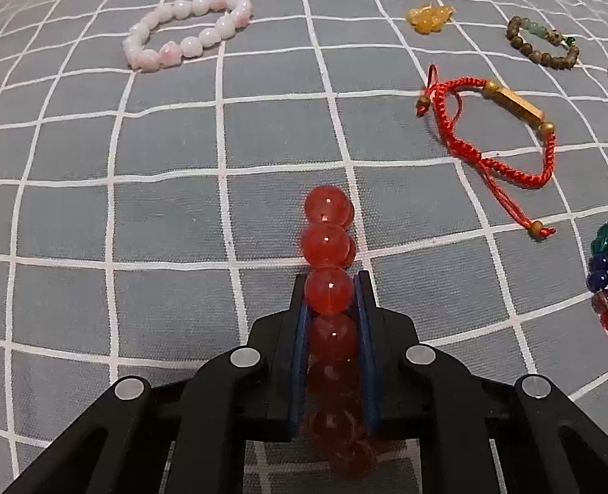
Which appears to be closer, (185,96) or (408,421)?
(408,421)

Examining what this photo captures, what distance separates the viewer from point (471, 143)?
5.89 inches

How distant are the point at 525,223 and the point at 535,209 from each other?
0.012m

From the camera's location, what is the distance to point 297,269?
0.130 m

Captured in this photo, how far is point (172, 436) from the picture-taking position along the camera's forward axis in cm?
6.9

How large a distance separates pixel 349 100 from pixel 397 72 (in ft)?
0.112

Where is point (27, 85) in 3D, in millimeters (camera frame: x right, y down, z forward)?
(-166, -87, 161)

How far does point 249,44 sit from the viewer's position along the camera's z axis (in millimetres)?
174

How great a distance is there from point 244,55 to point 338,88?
2.06 inches

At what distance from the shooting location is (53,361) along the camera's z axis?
0.112 meters

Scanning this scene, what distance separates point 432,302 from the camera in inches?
4.90

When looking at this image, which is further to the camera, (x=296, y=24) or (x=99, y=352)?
(x=296, y=24)

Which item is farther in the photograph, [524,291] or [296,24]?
[296,24]

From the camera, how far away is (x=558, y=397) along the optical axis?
5.9 centimetres

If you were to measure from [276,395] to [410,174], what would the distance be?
0.104 m

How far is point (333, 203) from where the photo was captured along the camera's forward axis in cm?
11.3

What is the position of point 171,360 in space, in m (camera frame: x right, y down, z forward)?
(-0.045, 0.039, 0.118)

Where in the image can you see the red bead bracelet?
[330,249]

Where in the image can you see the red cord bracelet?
(495,130)
